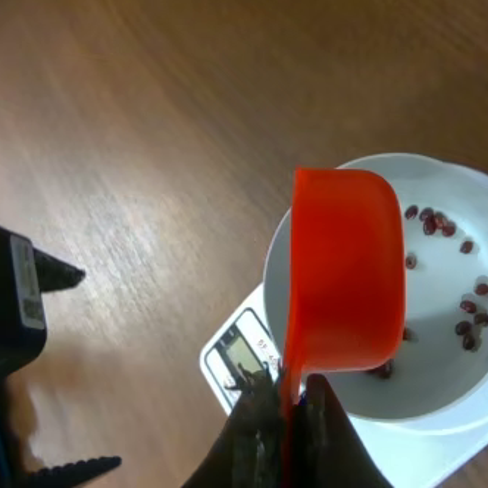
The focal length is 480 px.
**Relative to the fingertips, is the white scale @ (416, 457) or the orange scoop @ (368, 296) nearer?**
the orange scoop

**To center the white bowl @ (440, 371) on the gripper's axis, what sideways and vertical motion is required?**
right by 6.6 centimetres, then down by 8.4 centimetres

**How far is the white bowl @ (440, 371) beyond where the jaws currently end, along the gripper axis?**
10.2 centimetres

